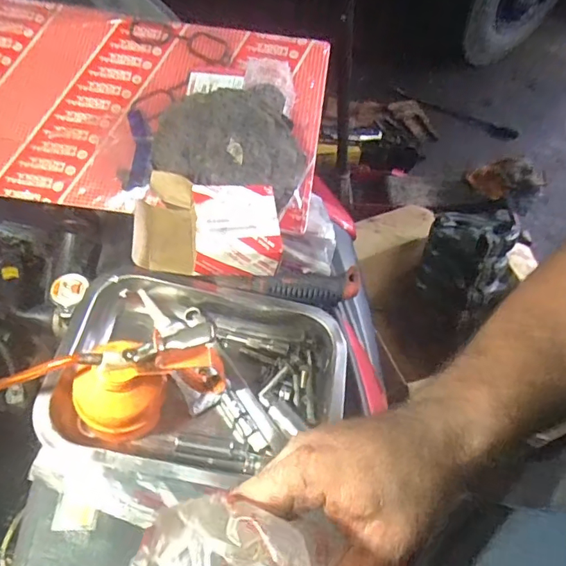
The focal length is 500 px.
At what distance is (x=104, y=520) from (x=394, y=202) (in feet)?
4.801

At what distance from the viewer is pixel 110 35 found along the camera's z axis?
669 mm

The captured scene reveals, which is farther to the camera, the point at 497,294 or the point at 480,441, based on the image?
the point at 497,294

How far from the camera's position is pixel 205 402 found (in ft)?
1.513

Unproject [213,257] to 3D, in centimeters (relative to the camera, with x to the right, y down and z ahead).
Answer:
(-6.8, -2.5, 48.7)

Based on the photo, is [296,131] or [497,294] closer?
[296,131]

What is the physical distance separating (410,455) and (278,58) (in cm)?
58.0

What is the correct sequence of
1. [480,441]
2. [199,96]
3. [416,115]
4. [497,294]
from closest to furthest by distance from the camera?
[480,441], [199,96], [497,294], [416,115]

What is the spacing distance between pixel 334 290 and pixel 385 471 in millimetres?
299

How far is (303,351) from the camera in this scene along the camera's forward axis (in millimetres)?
511

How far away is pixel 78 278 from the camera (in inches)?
20.76

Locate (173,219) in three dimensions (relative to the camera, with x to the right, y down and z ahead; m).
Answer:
(-0.122, -0.071, 0.555)

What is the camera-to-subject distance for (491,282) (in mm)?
1281

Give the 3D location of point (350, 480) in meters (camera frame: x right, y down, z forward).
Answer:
(0.033, 0.096, 0.242)

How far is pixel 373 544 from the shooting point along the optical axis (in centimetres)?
24.2

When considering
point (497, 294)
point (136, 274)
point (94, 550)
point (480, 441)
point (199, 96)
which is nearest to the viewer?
point (480, 441)

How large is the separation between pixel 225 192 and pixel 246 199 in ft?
0.076

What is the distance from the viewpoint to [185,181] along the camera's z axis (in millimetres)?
533

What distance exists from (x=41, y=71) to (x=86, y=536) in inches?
22.51

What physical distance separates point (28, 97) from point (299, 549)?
653mm

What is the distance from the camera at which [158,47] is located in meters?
0.673

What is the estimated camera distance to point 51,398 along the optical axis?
1.370 feet

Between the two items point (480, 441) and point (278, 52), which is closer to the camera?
point (480, 441)
